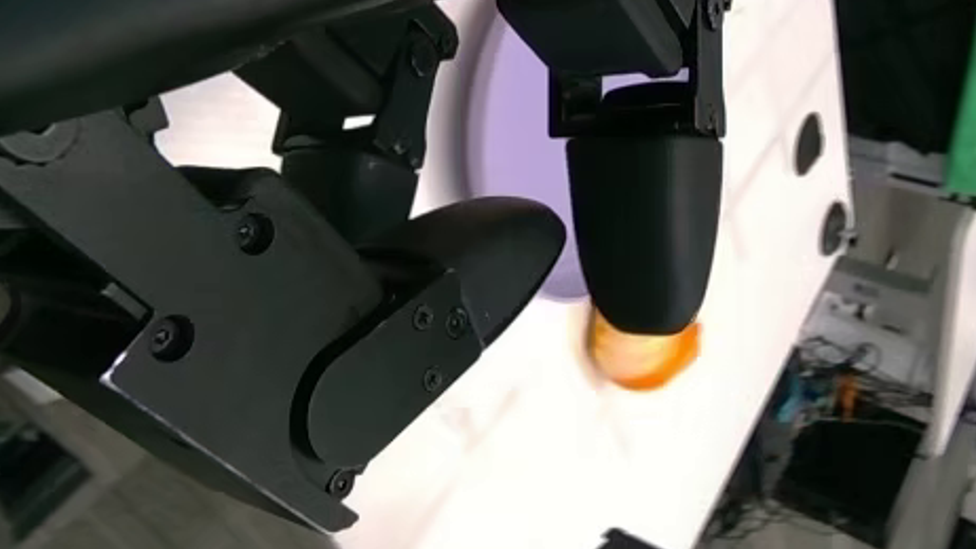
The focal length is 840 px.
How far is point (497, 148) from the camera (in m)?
0.372
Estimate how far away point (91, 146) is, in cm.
6.4
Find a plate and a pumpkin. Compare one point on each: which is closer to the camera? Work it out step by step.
Plate: pixel (486, 100), depth: about 35.5 cm
Pumpkin: pixel (639, 355), depth: about 48.8 cm
Comparison: 35.5 < 48.8
Answer: plate
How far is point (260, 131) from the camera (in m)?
0.296
